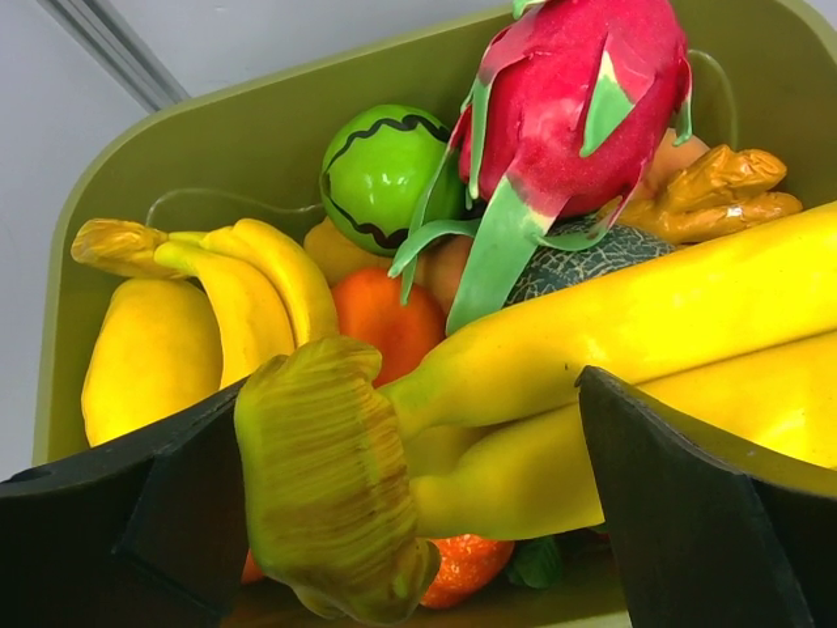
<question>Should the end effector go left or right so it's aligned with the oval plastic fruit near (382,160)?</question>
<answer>left</answer>
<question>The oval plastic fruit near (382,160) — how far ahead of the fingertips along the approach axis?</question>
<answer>around 139 mm</answer>
